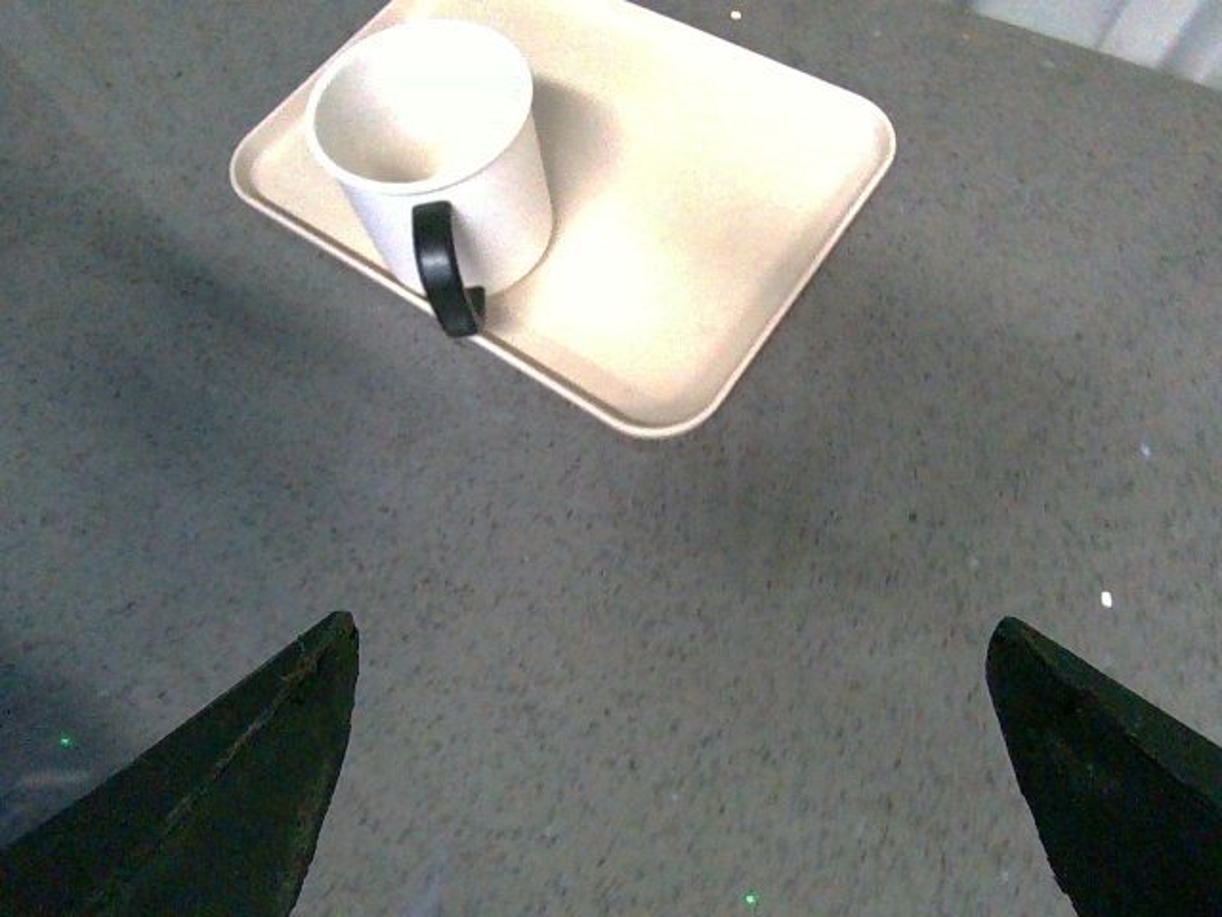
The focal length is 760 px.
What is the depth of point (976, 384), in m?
0.330
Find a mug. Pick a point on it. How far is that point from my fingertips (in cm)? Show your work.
Where the fingertips would meet: at (671, 638), depth ≈ 10.0 cm
Mug: at (417, 115), depth ≈ 33.9 cm
Ahead = object depth - fingertip depth = 33.9 - 10.0 = 23.9 cm
Right of the fingertips ≈ -9.5 cm
Down from the fingertips ≈ -18.0 cm
Total distance = √(ahead² + right² + down²) = √(23.9² + (-9.5)² + (-18.0)²) = 31.4 cm
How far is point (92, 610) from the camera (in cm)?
32.2
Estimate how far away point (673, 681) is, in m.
0.292
